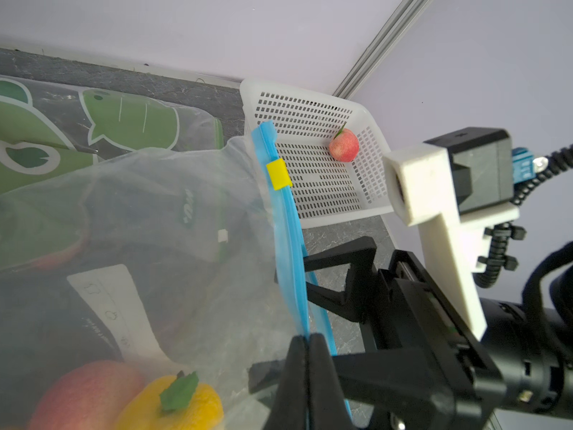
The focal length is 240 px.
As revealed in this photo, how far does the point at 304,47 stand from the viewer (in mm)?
551

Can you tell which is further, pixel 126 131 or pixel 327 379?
pixel 126 131

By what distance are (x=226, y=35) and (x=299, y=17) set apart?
6.01 inches

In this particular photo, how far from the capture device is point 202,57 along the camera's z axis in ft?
1.63

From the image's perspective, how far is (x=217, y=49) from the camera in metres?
0.49

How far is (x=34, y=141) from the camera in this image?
0.26m

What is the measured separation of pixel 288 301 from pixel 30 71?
0.49 meters

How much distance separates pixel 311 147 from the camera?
581 mm

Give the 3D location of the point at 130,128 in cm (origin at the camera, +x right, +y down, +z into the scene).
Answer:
(-18.8, -9.9, 30.3)

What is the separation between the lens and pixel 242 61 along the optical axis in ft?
1.75

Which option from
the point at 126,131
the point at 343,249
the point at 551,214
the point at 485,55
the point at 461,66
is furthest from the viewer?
the point at 461,66

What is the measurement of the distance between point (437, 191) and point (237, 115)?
483 mm

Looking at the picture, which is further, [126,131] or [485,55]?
[485,55]

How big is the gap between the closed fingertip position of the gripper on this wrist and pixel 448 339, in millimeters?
65

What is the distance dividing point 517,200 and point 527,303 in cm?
4.8

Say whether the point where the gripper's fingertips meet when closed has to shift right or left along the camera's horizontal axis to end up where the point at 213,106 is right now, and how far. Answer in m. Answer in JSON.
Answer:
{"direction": "left", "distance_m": 0.152}

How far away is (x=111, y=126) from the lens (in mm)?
291

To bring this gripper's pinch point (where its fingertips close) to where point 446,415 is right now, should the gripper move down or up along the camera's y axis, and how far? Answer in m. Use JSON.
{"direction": "down", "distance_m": 0.018}

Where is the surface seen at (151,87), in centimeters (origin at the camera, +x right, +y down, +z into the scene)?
(-23.9, -21.2, 44.3)

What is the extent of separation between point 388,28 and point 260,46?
0.32m

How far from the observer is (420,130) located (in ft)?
1.88

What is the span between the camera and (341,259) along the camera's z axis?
0.538 ft

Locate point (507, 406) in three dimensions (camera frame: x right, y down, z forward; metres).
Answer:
(0.105, 0.085, 0.108)

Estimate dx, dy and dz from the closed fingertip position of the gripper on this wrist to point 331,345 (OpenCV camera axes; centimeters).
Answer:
(2.9, 4.4, 8.8)

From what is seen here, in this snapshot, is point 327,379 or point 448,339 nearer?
point 327,379

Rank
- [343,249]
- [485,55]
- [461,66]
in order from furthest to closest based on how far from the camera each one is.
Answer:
[461,66] > [485,55] > [343,249]

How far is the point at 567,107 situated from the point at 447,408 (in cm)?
56.6
